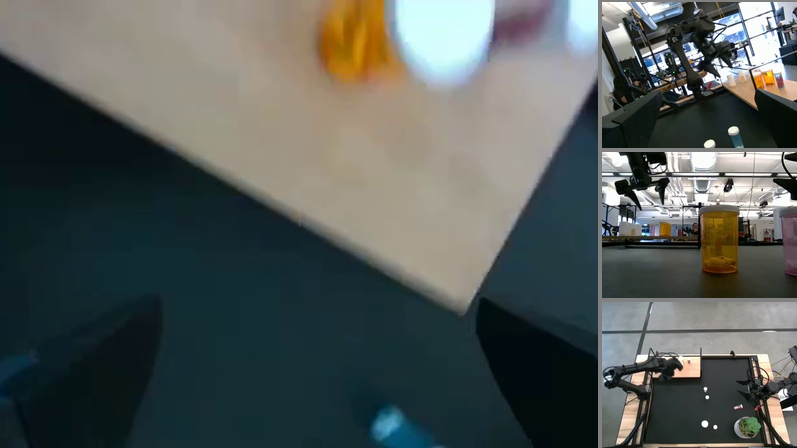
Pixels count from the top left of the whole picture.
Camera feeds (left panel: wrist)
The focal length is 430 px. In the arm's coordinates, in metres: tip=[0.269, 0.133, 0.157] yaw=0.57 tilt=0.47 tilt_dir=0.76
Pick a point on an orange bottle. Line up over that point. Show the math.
Orange bottle: pixel (352, 47)
Where the gripper would land: (173, 203)
Offset right in the picture ≈ 0.075 m
Offset up in the picture ≈ 0.084 m
Picture right, in the arm's axes = (cos(yaw), sin(yaw)) = (cos(0.57), sin(0.57)) = (0.842, 0.540)
Picture up, in the arm's axes = (-sin(yaw), cos(yaw)) = (-0.540, 0.842)
Move = offset right × picture right + offset up × picture up = 0.075 × (0.842, 0.540) + 0.084 × (-0.540, 0.842) = (0.018, 0.111) m
Goal = tip + move = (0.269, 0.133) + (0.018, 0.111) = (0.287, 0.244) m
Distance to move = √(0.018² + 0.111²) = 0.112 m
Lined up to begin with (within 0.02 m)? 0.112 ≥ 0.02, so no
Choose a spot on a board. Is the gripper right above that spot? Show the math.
Board: pixel (254, 145)
Where the gripper would land: (173, 203)
Offset right in the picture ≈ 0.029 m
Offset up in the picture ≈ 0.037 m
Picture right, in the arm's axes = (cos(yaw), sin(yaw)) = (cos(0.57), sin(0.57)) = (0.842, 0.540)
Picture up, in the arm's axes = (-sin(yaw), cos(yaw)) = (-0.540, 0.842)
Move = offset right × picture right + offset up × picture up = 0.029 × (0.842, 0.540) + 0.037 × (-0.540, 0.842) = (0.004, 0.047) m
Goal = tip + move = (0.269, 0.133) + (0.004, 0.047) = (0.273, 0.180) m
Distance to move = √(0.004² + 0.047²) = 0.047 m
Lined up (within 0.02 m)? 0.047 ≥ 0.02, so no
